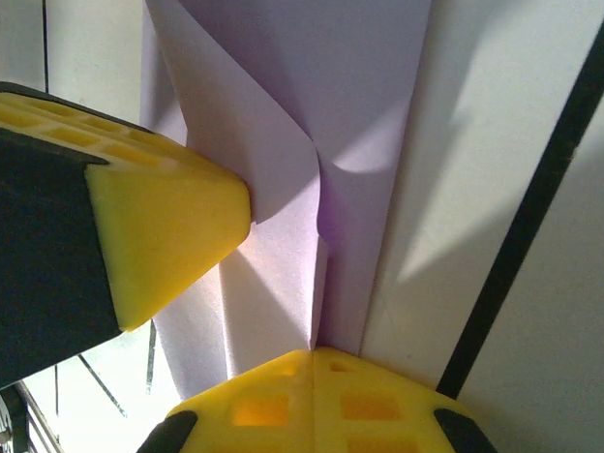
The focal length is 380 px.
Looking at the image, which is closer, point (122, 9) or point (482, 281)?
point (482, 281)

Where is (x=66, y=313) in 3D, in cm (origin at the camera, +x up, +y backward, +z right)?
(-1.7, -7.2, -4.5)

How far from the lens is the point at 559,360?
2.41 inches

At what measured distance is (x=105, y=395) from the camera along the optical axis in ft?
0.62

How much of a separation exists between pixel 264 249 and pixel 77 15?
4.85 inches

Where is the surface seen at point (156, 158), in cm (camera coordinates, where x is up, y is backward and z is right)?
(1.5, -8.6, -3.3)

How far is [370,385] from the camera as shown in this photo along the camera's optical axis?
0.07 m

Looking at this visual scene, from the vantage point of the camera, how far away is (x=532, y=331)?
0.06 m

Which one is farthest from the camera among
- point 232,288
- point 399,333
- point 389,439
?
point 232,288

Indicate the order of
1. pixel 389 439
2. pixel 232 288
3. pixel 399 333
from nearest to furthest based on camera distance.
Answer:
1. pixel 389 439
2. pixel 399 333
3. pixel 232 288

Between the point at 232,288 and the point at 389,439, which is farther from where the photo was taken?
the point at 232,288

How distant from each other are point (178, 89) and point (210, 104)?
1.4 centimetres

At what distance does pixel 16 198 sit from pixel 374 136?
0.06 metres

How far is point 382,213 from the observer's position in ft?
0.25

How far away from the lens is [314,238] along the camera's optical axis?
8.8cm

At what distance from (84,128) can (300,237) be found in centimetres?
5.8

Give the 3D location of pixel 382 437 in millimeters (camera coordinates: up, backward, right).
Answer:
(-32, -57, 12)

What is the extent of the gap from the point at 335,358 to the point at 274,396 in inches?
0.70

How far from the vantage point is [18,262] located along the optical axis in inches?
2.62

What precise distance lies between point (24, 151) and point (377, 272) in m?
0.07

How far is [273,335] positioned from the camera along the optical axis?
0.10 meters

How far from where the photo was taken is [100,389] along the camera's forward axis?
193 millimetres

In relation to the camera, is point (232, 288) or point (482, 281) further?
point (232, 288)
